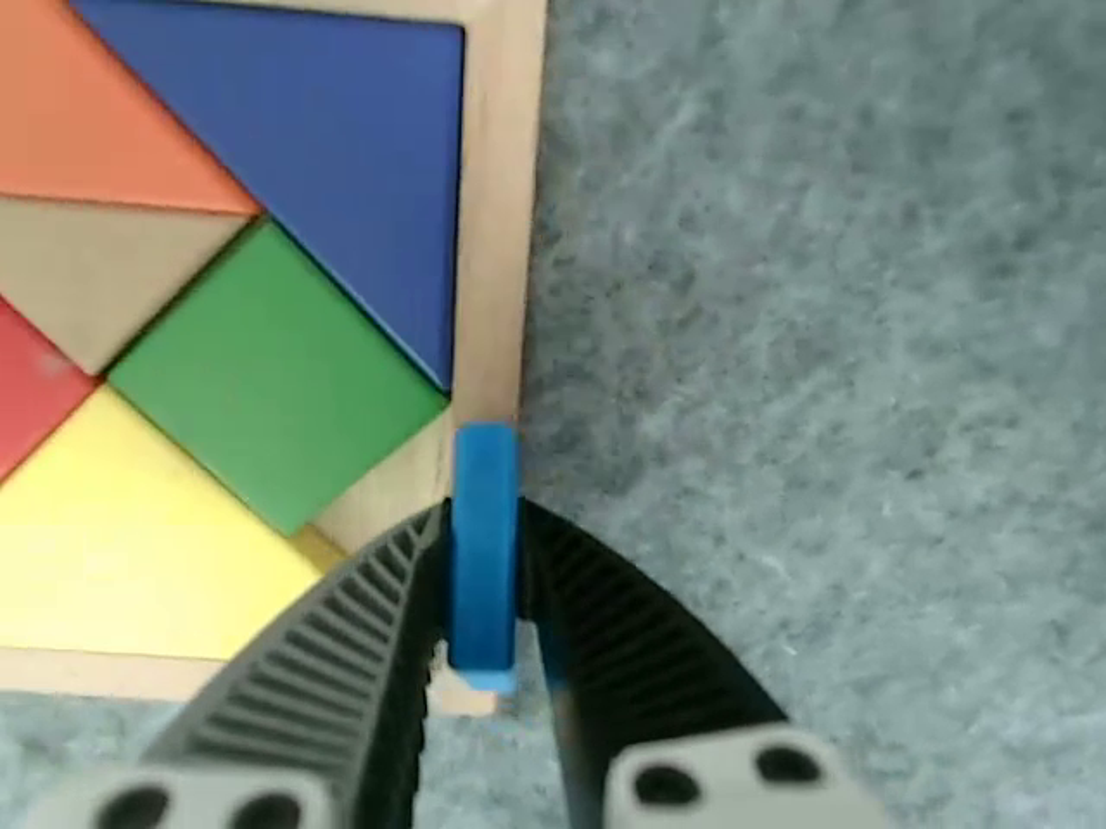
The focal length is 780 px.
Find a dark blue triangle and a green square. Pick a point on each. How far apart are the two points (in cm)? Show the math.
Dark blue triangle: at (329, 156), depth ~ 9.9 cm
Green square: at (277, 391), depth ~ 11.3 cm
Offset across the image ~ 3.1 cm
Depth offset = 11.3 - 9.9 = 1.4 cm
Straight-line distance = sqrt(offset across the image**2 + depth offset**2) = sqrt(3.1**2 + 1.4**2) = 3.4 cm
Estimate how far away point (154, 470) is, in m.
0.12
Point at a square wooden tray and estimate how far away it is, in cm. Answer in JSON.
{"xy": [498, 258], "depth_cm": 10.6}
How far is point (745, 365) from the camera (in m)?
0.12
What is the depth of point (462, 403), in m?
0.12
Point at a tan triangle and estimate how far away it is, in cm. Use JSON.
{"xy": [85, 277], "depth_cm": 10.5}
